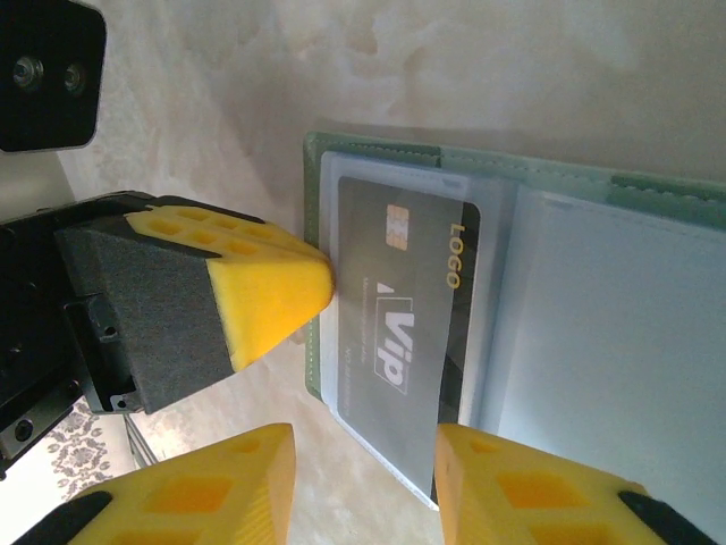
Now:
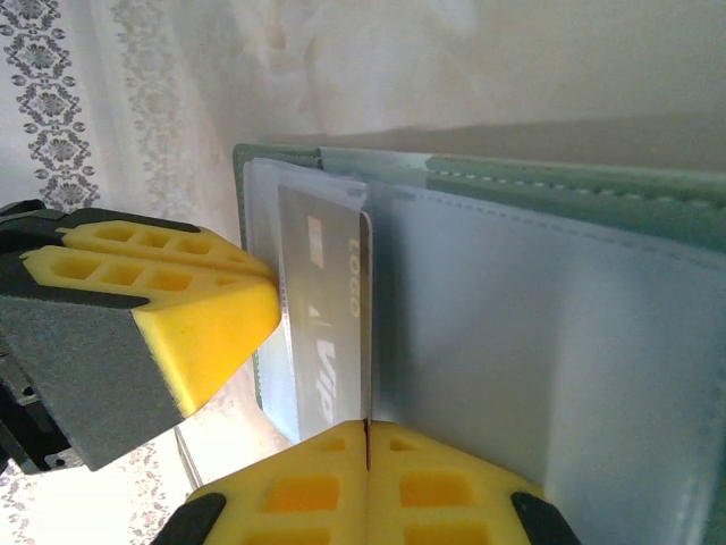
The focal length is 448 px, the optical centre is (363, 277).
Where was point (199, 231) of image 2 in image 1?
[263, 222]
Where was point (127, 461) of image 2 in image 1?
[79, 461]
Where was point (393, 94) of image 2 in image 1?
[524, 112]
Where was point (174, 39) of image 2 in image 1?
[192, 24]
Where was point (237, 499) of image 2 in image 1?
on the gripper
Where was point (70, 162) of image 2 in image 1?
hidden
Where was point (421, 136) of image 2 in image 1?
[556, 151]
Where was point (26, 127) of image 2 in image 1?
out of view
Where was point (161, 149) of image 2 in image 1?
[152, 135]
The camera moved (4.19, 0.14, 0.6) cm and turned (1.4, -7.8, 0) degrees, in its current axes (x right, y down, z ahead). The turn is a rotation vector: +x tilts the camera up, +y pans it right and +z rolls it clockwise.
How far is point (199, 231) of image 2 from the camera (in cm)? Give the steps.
Match in image 1: (263, 222)
Lens distortion: small
Corrected for the turn = (263, 222) rotated by (-1.4, 7.8, 0) degrees = (326, 234)
Parallax in x = 326 - 199 = 127 px
Pixels from centre = 326 - 363 = -37 px
Depth = (focal length * move right - pixels from centre * move ahead) / parallax = (448 * 4.19 - (-37) * 0.6) / 127 = (1877.12 - (-22.2)) / 127 = 1899.32 / 127 = 15.0 cm
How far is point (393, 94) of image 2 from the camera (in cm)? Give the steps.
Match in image 1: (524, 112)
Lens distortion: small
Corrected for the turn = (524, 112) rotated by (-1.4, 7.8, 0) degrees = (595, 115)
Parallax in x = 595 - 393 = 202 px
Pixels from centre = 595 - 363 = 232 px
Depth = (focal length * move right - pixels from centre * move ahead) / parallax = (448 * 4.19 - 232 * 0.6) / 202 = (1877.12 - 139.2) / 202 = 1737.92 / 202 = 8.6 cm
